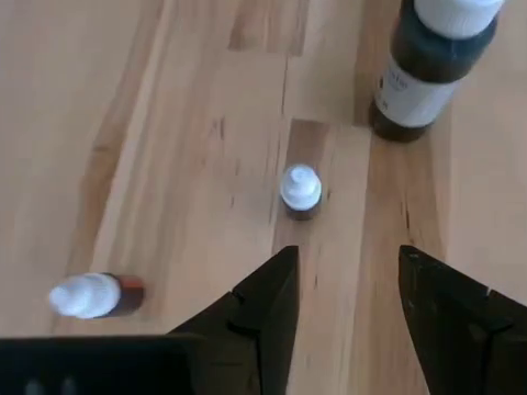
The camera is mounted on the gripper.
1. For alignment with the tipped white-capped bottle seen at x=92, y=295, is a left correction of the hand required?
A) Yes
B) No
A
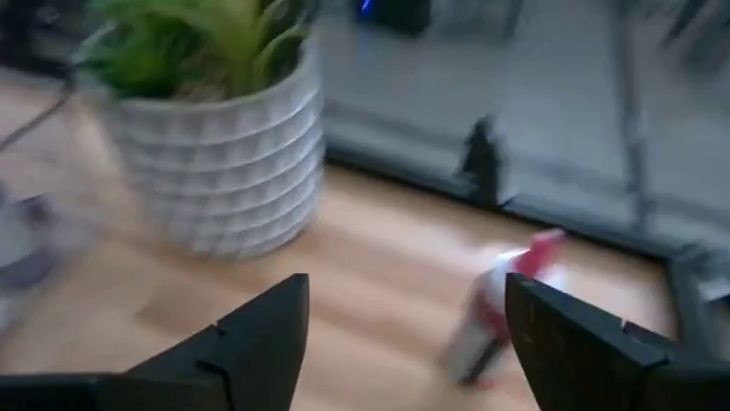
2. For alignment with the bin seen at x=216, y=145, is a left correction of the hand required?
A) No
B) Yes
B
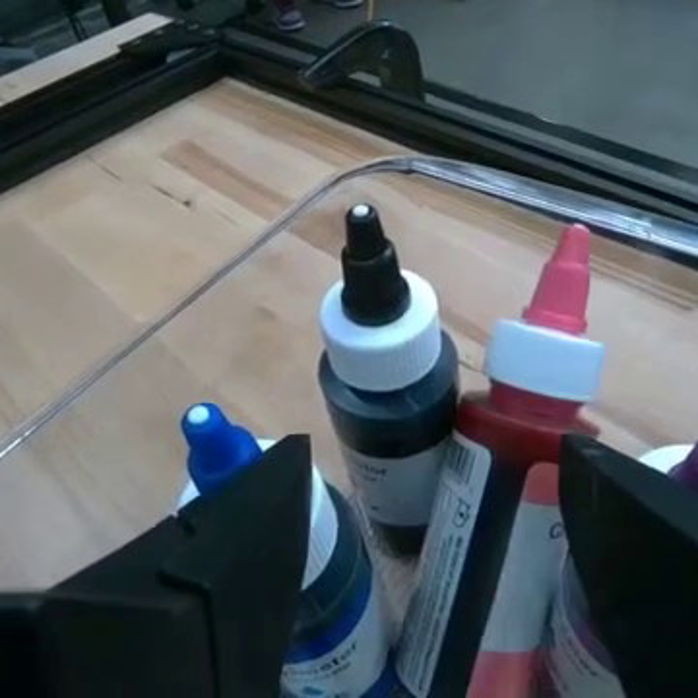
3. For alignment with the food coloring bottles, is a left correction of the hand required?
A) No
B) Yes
B
